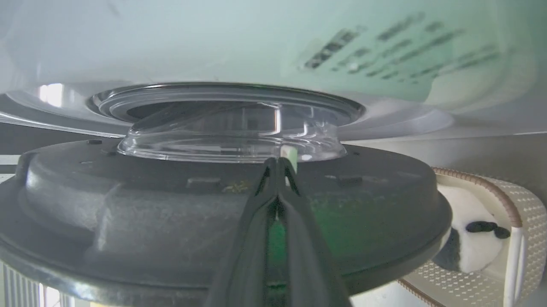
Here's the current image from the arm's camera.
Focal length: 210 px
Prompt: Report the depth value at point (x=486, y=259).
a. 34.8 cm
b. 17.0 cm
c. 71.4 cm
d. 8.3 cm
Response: a.

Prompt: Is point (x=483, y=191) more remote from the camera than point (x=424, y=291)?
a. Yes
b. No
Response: b.

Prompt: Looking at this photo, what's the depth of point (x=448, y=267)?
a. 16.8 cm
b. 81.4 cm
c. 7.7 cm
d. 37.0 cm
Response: d.

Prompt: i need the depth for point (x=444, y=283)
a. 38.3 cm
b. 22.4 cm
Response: a.

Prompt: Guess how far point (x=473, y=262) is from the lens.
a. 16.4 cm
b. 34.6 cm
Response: b.

